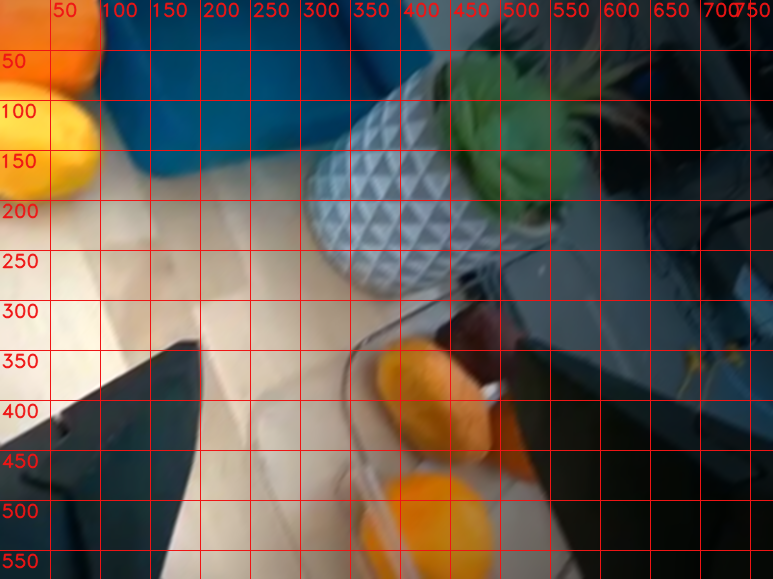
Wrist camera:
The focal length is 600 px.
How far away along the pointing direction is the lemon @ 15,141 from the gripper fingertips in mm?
About 180 mm.
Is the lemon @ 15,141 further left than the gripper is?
Yes.
